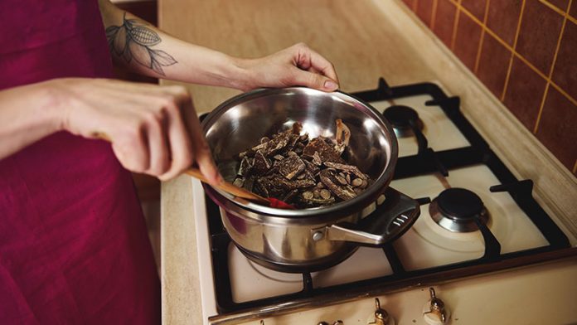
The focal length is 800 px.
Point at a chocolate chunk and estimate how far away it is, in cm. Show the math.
Pixel: (346, 168)
Edges: (323, 162), (368, 177)
Size in the image = √((368 - 323)² + (177 - 162)²) = 47 px
Actual size ≈ 5.6 cm
Depth = focal length × actual size / size in the image = 800 × 5.6 / 47 = 95.3 cm
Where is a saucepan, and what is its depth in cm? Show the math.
Pixel: (317, 223)
Edges: (215, 109), (390, 241)
Size in the image = √((390 - 215)² + (241 - 109)²) = 219 px
Actual size ≈ 24.8 cm
Depth = focal length × actual size / size in the image = 800 × 24.8 / 219 = 90.6 cm
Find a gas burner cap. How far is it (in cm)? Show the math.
Pixel: (458, 210)
Edges: (429, 206), (488, 214)
Size in the image = √((488 - 429)² + (214 - 206)²) = 60 px
Actual size ≈ 7.5 cm
Depth = focal length × actual size / size in the image = 800 × 7.5 / 60 = 100.0 cm
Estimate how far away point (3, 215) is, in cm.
95.0
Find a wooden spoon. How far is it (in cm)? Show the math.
Pixel: (224, 185)
Edges: (93, 133), (293, 208)
Size in the image = √((293 - 93)² + (208 - 133)²) = 214 px
Actual size ≈ 23.0 cm
Depth = focal length × actual size / size in the image = 800 × 23.0 / 214 = 86.0 cm
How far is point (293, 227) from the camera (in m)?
0.844
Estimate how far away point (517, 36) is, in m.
1.106
